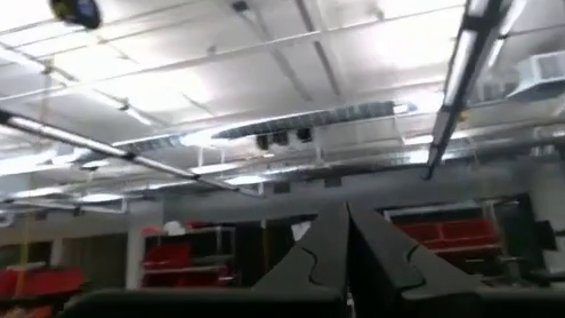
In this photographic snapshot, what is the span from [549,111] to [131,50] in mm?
4771

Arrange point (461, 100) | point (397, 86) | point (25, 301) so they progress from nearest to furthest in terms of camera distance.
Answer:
point (25, 301) < point (461, 100) < point (397, 86)

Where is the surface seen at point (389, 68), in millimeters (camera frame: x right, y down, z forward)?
(1062, -896, 3562)

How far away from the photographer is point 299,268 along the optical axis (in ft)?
0.216

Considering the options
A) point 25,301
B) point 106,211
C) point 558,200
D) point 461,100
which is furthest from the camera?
point 106,211

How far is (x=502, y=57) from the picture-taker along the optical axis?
347.0cm

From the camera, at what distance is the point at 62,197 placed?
18.128ft

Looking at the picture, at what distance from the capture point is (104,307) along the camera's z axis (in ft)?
0.119

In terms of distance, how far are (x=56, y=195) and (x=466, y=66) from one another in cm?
557.0

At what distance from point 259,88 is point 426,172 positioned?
8.500 ft

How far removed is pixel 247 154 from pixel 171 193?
1335 millimetres

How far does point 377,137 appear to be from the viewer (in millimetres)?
4869

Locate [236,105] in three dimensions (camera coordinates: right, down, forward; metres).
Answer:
(-0.513, -0.609, 4.290)

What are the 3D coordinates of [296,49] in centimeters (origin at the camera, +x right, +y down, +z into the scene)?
(12.9, -98.1, 331.5)

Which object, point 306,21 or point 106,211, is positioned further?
point 106,211

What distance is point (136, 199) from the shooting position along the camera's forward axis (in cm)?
564.0

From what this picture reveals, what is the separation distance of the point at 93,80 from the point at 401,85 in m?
3.089

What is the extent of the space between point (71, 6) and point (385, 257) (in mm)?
3126

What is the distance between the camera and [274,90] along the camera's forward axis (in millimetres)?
4000

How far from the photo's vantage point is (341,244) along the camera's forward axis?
7.5 centimetres

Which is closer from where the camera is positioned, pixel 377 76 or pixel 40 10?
pixel 40 10

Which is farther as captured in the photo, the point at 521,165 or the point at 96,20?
the point at 521,165

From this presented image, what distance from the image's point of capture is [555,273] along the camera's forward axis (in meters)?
3.287
